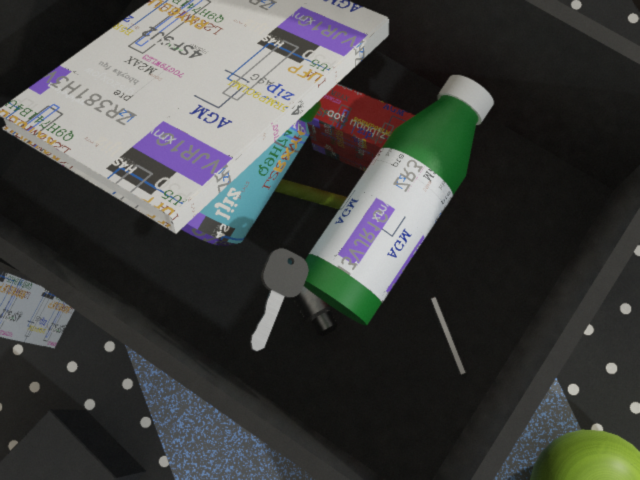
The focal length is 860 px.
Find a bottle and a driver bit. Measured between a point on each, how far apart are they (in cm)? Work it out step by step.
Bottle: at (396, 202), depth ≈ 46.3 cm
Driver bit: at (447, 336), depth ≈ 56.0 cm
Difference in the image plane ≈ 9.3 cm
Depth difference = 56.0 − 46.3 = 9.7 cm
Straight-line distance = √(difference in the image plane² + depth difference²) = √(9.3² + 9.7²) = 13.4 cm
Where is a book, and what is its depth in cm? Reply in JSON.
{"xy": [190, 95], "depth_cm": 43.8}
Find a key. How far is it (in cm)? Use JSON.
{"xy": [280, 287], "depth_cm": 45.3}
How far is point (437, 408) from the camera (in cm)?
55.6
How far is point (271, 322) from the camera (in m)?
0.448
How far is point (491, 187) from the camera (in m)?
0.583
